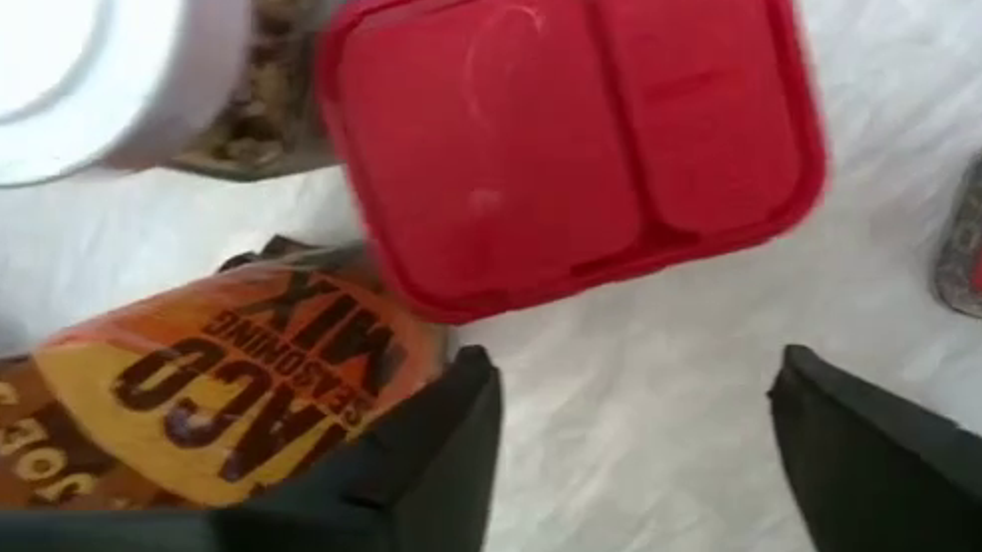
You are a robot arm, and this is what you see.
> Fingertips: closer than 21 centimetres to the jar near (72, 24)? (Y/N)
Y.
